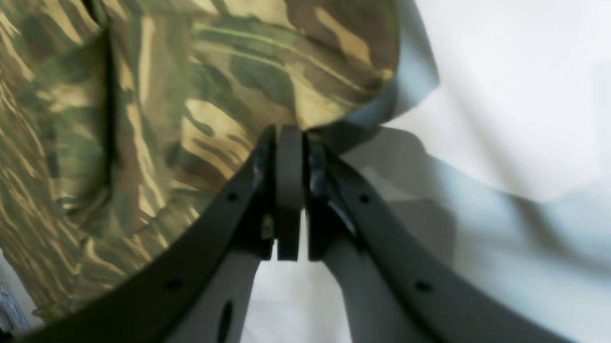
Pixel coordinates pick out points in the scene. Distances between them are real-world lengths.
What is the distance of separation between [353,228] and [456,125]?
53mm

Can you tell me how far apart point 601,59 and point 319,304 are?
14.0 cm

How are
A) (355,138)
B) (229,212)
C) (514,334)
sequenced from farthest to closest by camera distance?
(355,138), (229,212), (514,334)

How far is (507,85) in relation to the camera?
0.090 meters

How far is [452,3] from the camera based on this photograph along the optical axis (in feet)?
0.297

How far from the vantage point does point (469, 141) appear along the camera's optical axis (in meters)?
0.099

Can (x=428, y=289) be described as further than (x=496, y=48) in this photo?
No

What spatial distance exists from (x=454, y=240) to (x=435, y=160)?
31mm

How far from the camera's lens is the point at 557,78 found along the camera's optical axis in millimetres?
84

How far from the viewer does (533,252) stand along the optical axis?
100mm

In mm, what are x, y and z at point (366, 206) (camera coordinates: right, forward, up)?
(15, 78, -9)

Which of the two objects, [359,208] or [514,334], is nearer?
[514,334]

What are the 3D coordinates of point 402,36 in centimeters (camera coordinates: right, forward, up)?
(3.0, 9.8, 4.2)

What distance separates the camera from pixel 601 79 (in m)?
0.080

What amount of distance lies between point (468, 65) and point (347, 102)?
0.037m

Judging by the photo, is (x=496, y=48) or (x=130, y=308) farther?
(x=496, y=48)

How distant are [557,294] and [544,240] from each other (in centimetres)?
1.9

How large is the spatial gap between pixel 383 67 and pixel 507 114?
39mm

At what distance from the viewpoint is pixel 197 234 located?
0.069 meters

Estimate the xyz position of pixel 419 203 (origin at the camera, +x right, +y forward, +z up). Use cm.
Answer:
(4.2, 11.4, -1.2)

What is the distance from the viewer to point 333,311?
6.02 inches

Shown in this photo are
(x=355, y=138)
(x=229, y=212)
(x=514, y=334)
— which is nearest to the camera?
(x=514, y=334)

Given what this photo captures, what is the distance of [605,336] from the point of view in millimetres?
96
